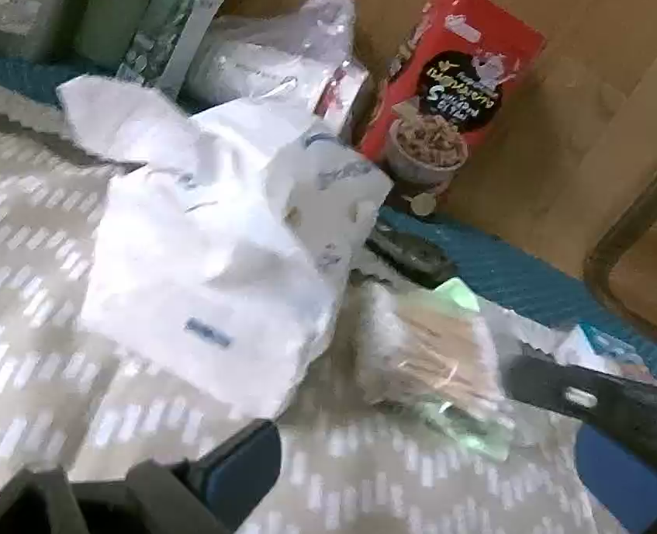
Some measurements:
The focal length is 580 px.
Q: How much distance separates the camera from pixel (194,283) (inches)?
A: about 7.3 inches
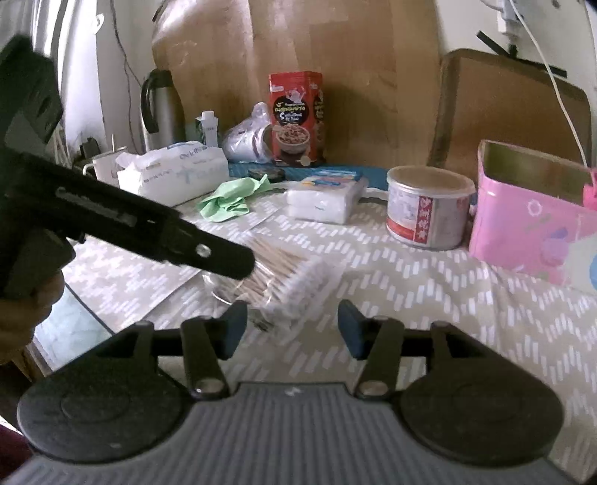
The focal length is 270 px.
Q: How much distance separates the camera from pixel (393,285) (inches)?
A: about 7.2 inches
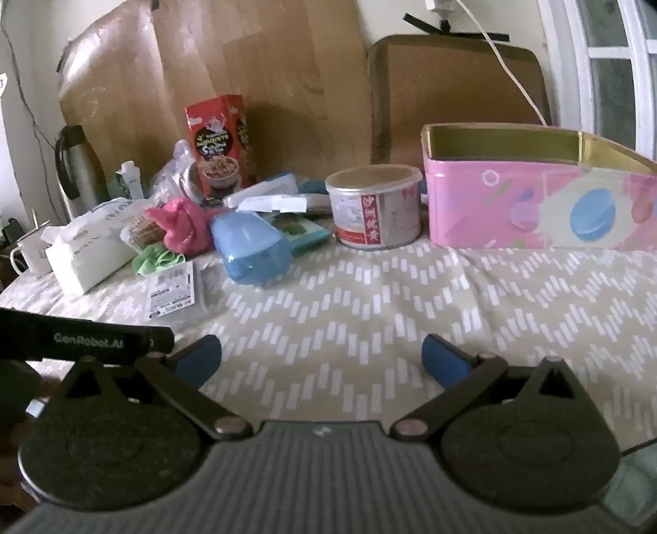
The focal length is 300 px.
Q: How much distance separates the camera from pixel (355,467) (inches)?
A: about 1.8 inches
